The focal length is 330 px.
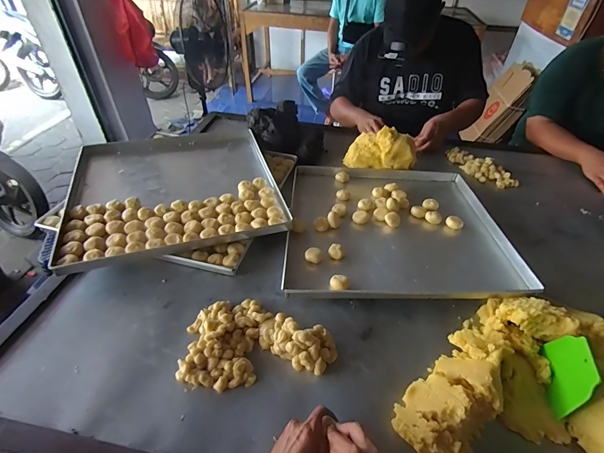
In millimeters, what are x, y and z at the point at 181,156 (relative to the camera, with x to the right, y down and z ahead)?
(-363, -208, 1011)

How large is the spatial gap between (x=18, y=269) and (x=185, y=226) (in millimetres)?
1546

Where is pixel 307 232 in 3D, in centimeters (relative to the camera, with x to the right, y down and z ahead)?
(1.4, 1.5, 80.0)

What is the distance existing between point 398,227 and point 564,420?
46.5 centimetres

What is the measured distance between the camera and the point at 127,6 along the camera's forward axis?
1431mm

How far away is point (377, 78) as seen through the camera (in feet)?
4.078

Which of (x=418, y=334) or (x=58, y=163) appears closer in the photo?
(x=418, y=334)

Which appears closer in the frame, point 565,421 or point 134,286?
point 565,421

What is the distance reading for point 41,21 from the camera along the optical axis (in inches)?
52.26

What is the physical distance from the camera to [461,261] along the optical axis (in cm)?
72.1

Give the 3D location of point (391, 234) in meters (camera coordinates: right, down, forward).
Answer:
(0.216, 0.021, 0.792)

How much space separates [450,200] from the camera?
35.97 inches

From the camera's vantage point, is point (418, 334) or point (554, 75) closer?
point (418, 334)

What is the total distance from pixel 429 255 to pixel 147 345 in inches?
23.68

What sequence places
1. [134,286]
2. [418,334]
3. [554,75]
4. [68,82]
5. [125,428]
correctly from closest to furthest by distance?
[125,428]
[418,334]
[134,286]
[554,75]
[68,82]

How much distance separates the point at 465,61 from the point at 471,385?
107.2cm

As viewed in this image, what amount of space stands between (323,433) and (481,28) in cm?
278.8

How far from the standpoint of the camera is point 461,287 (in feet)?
2.160

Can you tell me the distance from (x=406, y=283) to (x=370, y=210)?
0.244 metres

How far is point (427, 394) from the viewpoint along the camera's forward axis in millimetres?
482

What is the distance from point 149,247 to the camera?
69.7cm

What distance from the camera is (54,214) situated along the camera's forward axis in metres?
0.794

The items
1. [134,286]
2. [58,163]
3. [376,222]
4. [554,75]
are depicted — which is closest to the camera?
[134,286]
